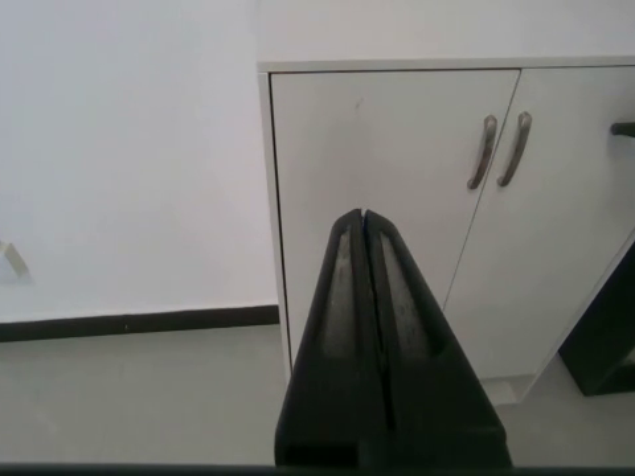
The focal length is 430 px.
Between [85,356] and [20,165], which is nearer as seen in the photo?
[20,165]

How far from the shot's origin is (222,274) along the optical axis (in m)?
0.867

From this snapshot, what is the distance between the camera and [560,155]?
1.454 feet

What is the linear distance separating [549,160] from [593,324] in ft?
1.708

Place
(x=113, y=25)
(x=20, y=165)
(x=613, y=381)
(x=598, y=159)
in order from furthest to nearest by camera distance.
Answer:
(x=613, y=381)
(x=20, y=165)
(x=113, y=25)
(x=598, y=159)

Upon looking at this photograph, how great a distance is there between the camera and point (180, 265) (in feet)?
2.754

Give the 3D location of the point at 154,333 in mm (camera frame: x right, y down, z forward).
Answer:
(-356, 209, 957)

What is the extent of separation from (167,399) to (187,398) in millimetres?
38

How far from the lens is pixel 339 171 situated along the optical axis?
0.421 metres

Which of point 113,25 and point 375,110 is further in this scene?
point 113,25

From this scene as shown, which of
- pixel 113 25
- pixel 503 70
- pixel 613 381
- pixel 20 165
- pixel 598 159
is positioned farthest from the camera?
pixel 613 381

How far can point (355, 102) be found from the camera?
376 millimetres

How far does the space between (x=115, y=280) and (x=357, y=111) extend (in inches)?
26.23

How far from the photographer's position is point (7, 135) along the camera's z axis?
640 mm

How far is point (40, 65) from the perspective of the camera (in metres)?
0.580

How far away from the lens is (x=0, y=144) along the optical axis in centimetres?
64.9

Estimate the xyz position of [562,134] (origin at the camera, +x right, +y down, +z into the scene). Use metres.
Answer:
(0.242, -0.103, 0.426)

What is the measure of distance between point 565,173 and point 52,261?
0.834m

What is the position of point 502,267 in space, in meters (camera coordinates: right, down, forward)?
(0.238, 0.038, 0.557)

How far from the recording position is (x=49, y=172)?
2.245ft

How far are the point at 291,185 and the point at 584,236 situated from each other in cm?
37.2

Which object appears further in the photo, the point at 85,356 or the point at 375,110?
the point at 85,356
